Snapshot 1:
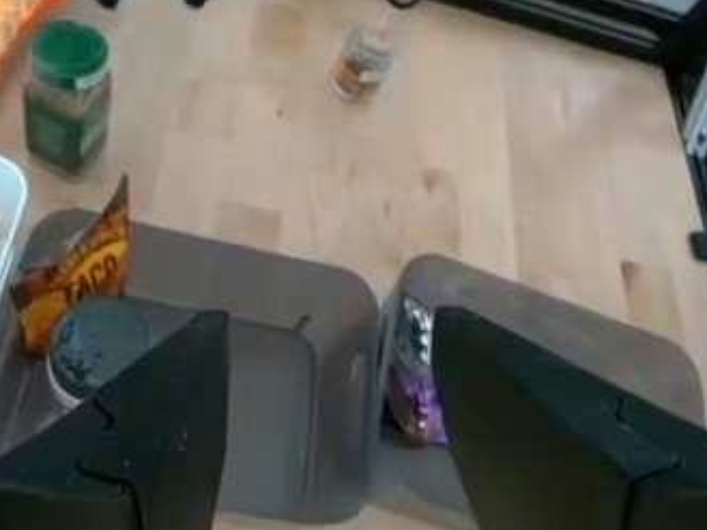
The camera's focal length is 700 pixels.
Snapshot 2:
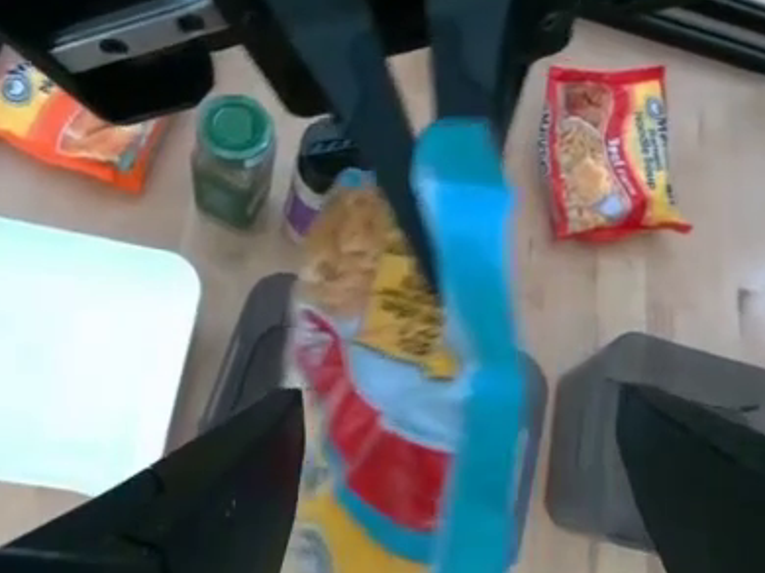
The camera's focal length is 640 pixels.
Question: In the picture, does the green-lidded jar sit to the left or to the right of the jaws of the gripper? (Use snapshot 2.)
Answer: Left

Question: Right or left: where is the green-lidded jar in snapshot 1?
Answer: Left

